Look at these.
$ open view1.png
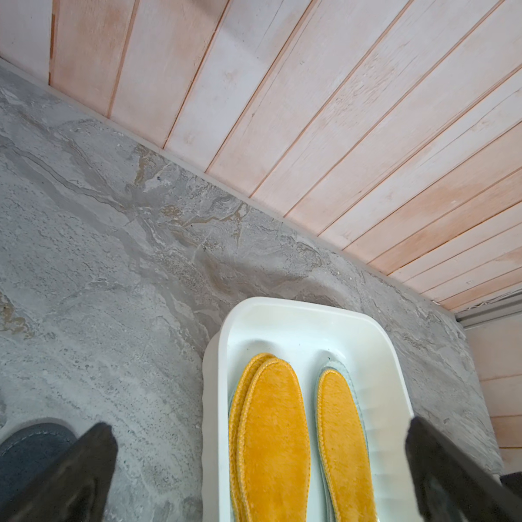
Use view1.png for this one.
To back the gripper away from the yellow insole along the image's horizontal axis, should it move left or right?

left

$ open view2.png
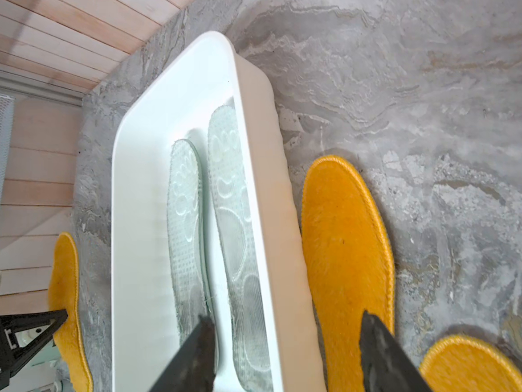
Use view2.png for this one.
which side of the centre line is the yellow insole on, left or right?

right

